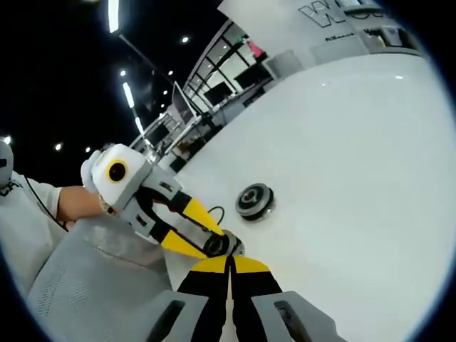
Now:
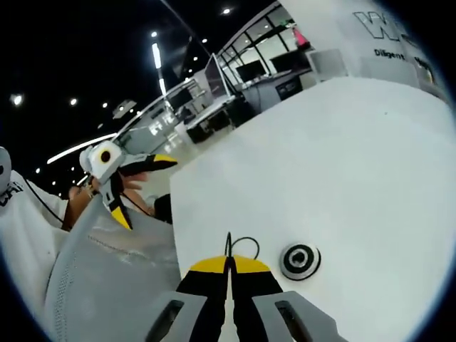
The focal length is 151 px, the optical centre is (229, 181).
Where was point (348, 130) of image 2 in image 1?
[294, 107]
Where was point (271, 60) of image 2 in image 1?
[235, 78]
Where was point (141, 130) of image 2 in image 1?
hidden
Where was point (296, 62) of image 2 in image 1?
[258, 76]
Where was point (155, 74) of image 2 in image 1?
[130, 113]
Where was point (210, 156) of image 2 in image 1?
[187, 170]
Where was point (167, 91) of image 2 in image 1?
[145, 129]
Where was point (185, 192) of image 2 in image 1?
hidden
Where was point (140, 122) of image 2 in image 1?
hidden
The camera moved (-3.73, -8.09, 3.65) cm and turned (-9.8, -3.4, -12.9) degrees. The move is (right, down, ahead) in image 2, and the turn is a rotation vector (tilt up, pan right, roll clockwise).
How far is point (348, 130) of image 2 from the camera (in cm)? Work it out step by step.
Same point in image 1: (294, 107)
Lens distortion: too large to triangulate
Depth by eye: about 24.3 cm
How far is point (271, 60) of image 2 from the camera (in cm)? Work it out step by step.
Same point in image 1: (235, 78)
Lens distortion: too large to triangulate
Depth by eye: about 254.8 cm
